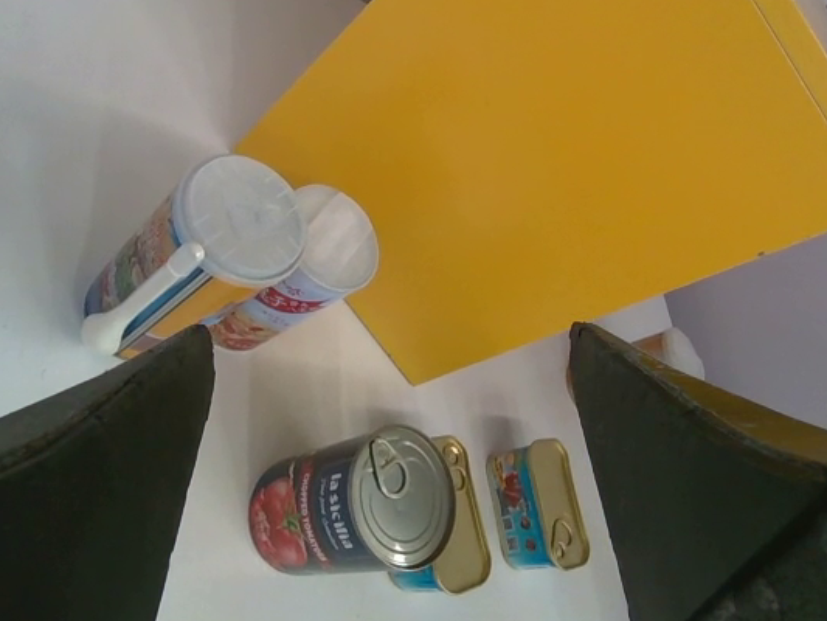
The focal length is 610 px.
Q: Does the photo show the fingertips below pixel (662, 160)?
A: Yes.
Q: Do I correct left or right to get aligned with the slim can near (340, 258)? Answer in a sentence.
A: For alignment with the slim can near (340, 258), the direction of travel is left.
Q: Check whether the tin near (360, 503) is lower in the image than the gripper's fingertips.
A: Yes.
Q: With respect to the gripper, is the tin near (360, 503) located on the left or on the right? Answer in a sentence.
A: To reach the tin near (360, 503), the hand has to go left.
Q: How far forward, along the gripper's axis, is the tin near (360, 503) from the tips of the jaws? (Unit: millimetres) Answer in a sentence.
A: The forward offset of the tin near (360, 503) from the gripper's fingertips along the gripper's pointing direction is 21 mm.
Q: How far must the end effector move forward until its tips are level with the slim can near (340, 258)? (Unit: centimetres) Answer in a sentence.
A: The forward distance from the fingertips along the tool axis to the slim can near (340, 258) is 13.8 cm.
